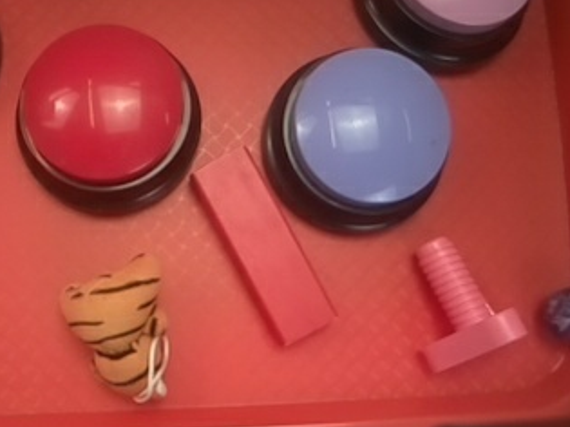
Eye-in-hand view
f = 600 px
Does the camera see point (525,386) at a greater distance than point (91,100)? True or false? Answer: true
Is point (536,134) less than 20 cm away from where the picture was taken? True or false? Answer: false
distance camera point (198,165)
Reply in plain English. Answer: 30.0 cm or so.
